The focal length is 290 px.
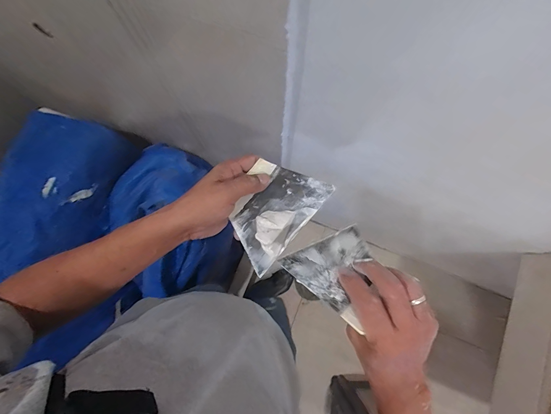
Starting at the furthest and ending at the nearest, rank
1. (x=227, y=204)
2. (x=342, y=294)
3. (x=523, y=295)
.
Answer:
(x=523, y=295) > (x=227, y=204) > (x=342, y=294)

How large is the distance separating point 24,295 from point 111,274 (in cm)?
9.3

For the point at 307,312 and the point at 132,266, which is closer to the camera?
the point at 132,266

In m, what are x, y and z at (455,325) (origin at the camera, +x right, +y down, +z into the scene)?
(0.936, 0.614, 1.506)

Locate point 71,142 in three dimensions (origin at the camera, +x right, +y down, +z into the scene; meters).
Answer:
(-0.678, -0.212, 0.958)

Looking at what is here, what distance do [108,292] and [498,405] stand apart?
0.92 meters

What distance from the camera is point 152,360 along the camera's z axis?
0.31 m

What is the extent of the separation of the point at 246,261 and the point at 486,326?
3.999 feet

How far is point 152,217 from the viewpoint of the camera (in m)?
0.34

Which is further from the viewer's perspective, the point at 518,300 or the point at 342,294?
the point at 518,300

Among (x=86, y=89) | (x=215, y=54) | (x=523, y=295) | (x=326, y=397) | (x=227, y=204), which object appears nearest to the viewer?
(x=227, y=204)

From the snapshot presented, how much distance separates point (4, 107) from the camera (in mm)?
853

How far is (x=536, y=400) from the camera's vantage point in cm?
62.5

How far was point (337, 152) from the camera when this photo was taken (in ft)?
2.33

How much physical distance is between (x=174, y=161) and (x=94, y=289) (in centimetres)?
69.2

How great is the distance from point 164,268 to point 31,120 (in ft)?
1.93

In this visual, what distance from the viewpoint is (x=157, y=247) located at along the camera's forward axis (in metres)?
0.35

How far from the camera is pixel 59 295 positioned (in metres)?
0.34

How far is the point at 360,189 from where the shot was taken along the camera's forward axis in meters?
0.80

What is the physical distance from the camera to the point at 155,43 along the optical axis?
0.54 meters

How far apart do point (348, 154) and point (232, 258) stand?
29.03 inches

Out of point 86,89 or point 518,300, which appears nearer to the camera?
point 518,300

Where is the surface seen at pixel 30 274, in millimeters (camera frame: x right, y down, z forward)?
(-287, 79, 339)
